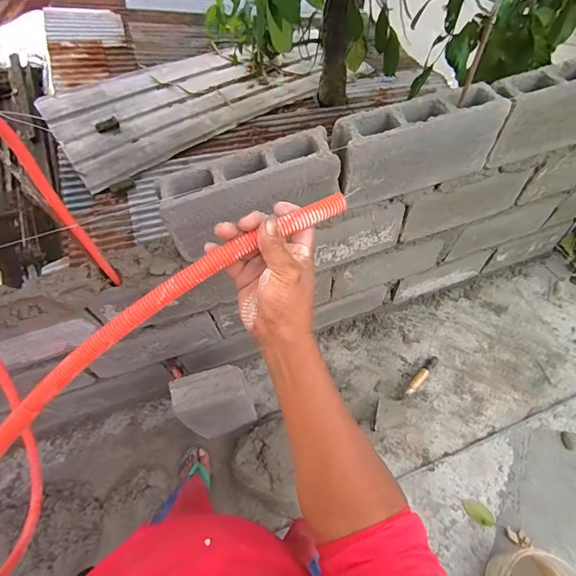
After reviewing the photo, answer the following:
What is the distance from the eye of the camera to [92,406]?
4.905 ft

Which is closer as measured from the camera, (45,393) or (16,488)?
(45,393)

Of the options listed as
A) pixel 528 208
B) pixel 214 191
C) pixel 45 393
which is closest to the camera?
pixel 45 393

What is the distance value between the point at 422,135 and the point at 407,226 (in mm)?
341

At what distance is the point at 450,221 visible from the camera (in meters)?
1.194

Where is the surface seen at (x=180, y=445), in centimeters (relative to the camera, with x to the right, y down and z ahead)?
(-40.6, 59.2, 142.2)

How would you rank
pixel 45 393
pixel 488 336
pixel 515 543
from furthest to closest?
1. pixel 488 336
2. pixel 515 543
3. pixel 45 393

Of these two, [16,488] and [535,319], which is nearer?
[16,488]

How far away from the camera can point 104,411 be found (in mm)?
1498

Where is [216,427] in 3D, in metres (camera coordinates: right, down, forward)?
(-0.243, 0.478, 1.292)

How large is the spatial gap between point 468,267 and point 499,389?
49.3cm

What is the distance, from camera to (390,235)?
113.9cm

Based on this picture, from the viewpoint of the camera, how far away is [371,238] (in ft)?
3.659

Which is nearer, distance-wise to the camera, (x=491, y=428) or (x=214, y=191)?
(x=214, y=191)

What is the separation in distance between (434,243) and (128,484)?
1.345m

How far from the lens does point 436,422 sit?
138.0cm

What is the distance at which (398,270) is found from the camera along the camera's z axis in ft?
4.445

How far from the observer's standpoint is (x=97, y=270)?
0.888m

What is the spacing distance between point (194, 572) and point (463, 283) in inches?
64.67

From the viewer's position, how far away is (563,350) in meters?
1.524

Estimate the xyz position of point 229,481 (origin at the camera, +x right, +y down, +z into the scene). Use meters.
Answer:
(-0.201, 0.670, 1.305)

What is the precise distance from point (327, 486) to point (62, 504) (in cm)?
135.7

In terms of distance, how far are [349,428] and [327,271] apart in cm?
85.9
